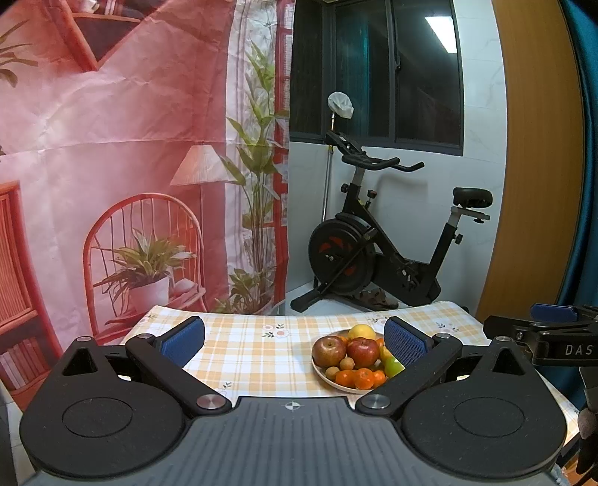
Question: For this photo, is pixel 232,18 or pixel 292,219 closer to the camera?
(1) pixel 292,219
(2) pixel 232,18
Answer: (2)

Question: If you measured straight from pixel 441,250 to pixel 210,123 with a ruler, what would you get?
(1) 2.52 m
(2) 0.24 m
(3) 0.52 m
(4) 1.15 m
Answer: (4)

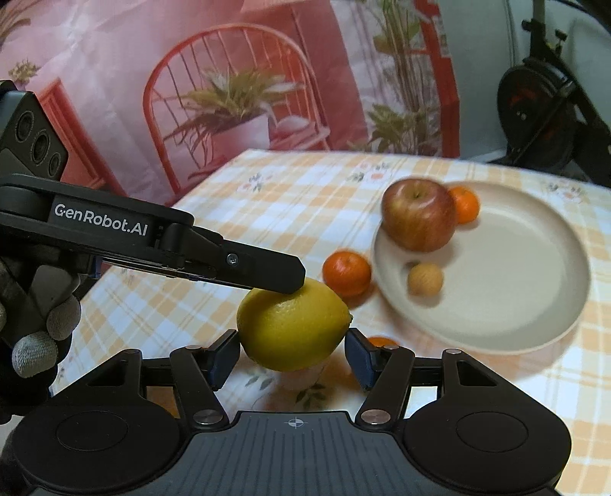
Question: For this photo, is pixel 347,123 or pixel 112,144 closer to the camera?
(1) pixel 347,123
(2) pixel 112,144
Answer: (2)

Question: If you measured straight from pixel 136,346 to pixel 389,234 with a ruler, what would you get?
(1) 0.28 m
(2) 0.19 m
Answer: (1)

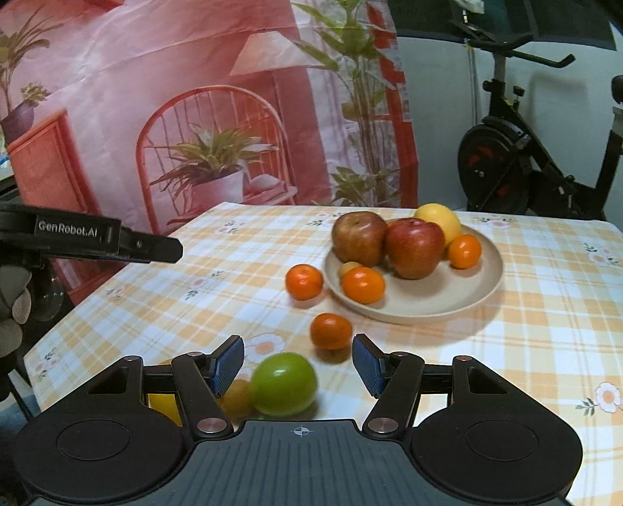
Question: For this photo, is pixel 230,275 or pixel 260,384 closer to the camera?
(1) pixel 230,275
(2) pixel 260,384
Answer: (2)

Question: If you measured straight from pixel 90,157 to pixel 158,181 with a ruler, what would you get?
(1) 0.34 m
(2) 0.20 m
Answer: (2)

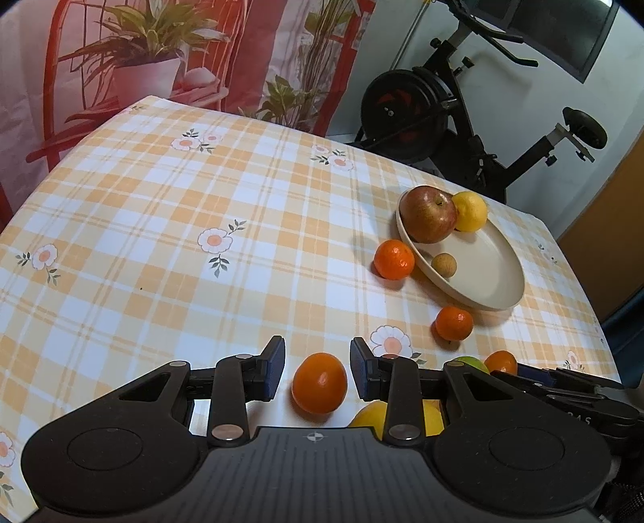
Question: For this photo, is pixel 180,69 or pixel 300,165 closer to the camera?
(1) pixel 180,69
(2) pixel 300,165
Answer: (2)

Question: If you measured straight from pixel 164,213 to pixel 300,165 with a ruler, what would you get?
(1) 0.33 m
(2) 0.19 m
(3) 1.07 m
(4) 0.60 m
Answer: (2)

